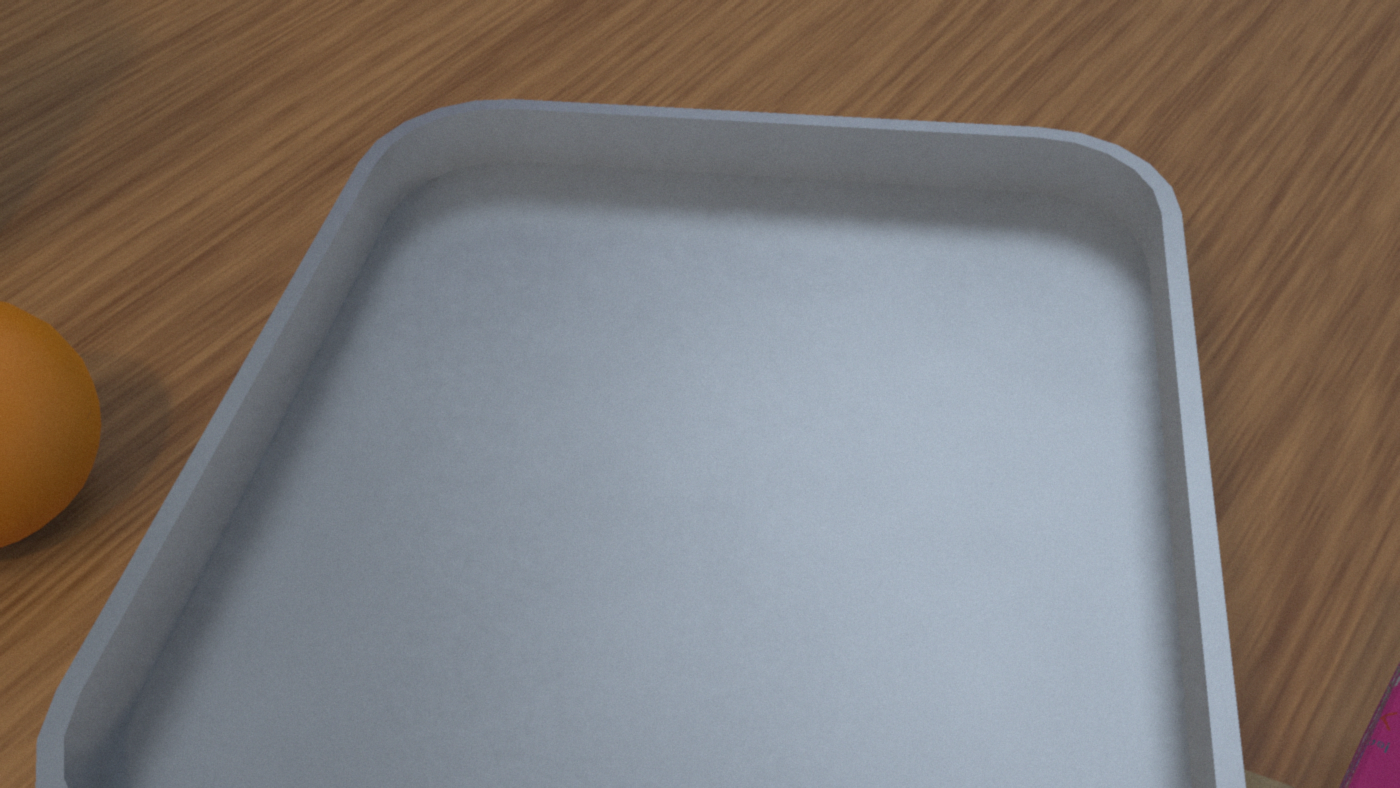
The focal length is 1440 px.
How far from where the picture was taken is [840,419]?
354mm

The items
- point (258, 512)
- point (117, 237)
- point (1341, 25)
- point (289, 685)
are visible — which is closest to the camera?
point (289, 685)

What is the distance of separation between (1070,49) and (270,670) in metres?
0.323

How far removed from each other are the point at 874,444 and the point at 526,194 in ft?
0.466

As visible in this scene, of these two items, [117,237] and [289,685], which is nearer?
[289,685]

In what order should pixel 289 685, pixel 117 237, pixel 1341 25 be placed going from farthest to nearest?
pixel 1341 25 → pixel 117 237 → pixel 289 685

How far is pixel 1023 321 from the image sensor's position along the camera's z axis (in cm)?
37.6

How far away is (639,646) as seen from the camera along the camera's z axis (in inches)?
12.12

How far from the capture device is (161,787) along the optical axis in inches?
11.37

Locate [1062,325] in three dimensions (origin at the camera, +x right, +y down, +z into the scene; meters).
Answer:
(0.094, -0.018, 0.374)

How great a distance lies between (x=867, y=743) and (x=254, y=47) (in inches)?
13.53

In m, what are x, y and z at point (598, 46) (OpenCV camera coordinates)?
(-0.035, -0.119, 0.491)

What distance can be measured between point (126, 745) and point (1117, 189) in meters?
0.286

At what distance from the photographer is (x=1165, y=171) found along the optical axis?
42.5 cm

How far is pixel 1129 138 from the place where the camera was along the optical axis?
43.8 centimetres

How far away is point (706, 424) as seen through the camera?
355mm

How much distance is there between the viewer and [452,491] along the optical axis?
1.124 feet

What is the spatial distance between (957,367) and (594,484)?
9.7cm

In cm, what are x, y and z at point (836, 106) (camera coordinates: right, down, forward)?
(4.4, -9.2, 45.8)

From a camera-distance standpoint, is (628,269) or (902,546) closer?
(902,546)

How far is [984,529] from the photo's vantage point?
326mm

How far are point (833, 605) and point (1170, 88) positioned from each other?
23.6cm

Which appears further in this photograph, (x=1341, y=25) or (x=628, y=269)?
(x=1341, y=25)
